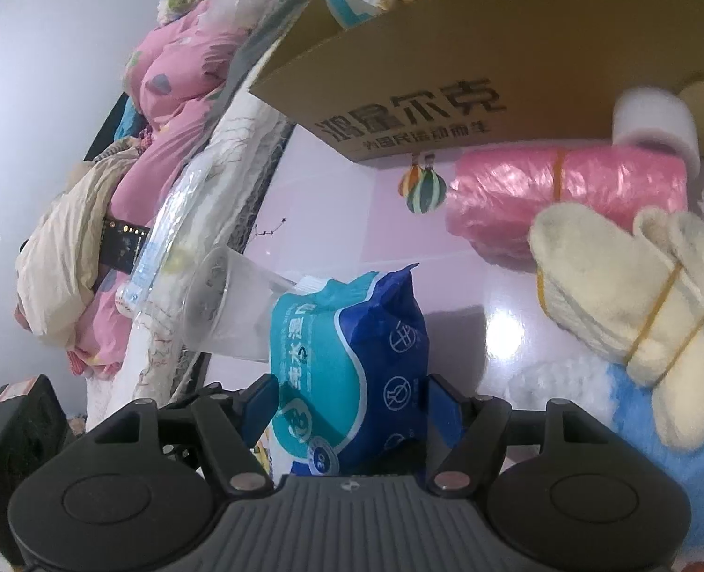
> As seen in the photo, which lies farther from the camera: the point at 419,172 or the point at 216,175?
the point at 216,175
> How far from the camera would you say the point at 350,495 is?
~5.3 centimetres
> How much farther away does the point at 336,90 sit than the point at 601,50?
~10.0 centimetres
